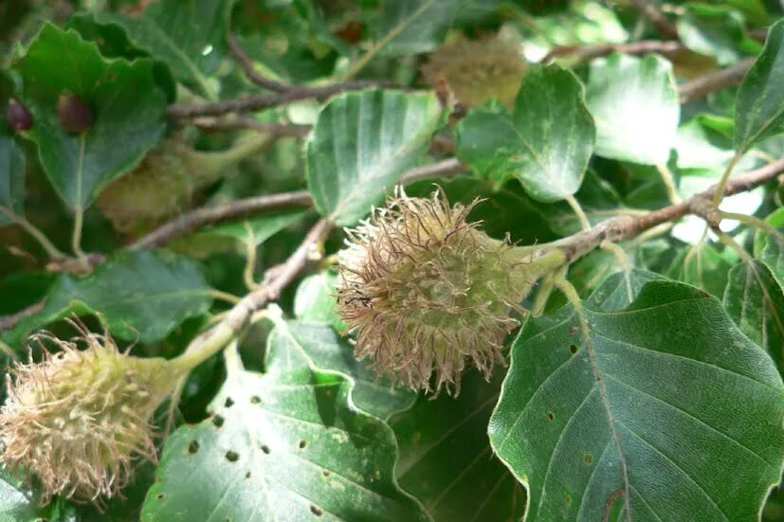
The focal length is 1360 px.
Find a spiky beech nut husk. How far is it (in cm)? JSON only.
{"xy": [430, 291], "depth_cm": 20.1}
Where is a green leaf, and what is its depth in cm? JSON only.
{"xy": [642, 459], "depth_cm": 19.6}
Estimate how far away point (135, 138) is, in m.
0.277
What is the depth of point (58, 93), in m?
0.271
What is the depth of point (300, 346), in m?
0.234
